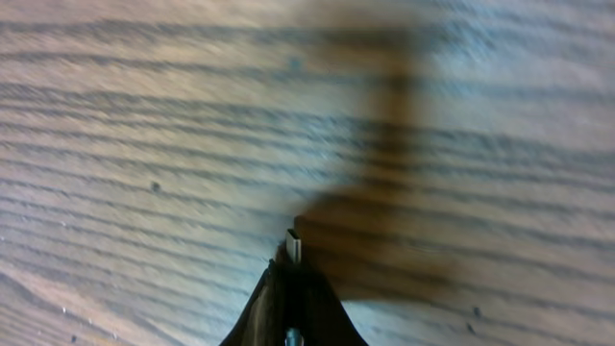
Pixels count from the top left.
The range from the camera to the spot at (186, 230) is 10.3 centimeters.
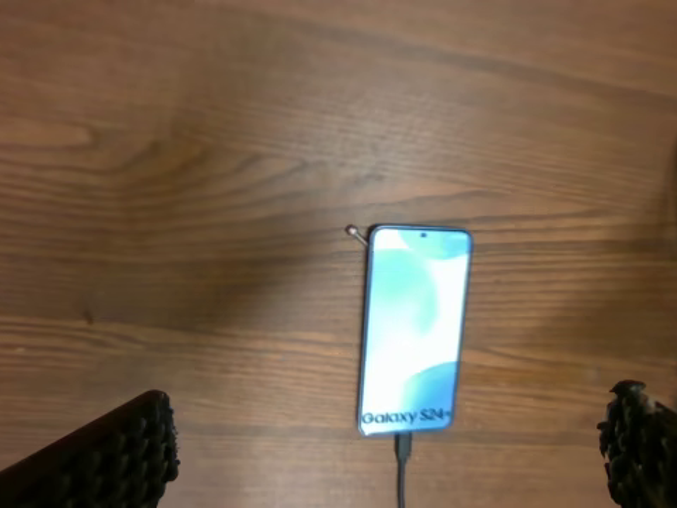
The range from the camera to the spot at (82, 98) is 28.9 centimeters.
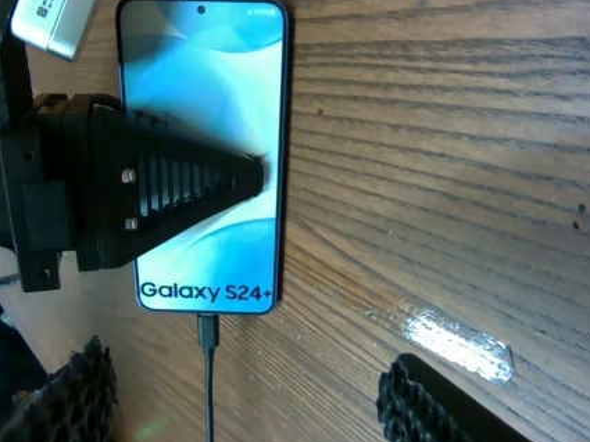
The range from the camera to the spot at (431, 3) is 15.8 centimeters.
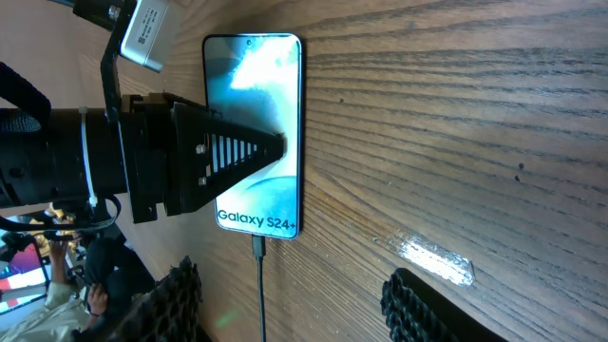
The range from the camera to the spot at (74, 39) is 67.3 centimeters.
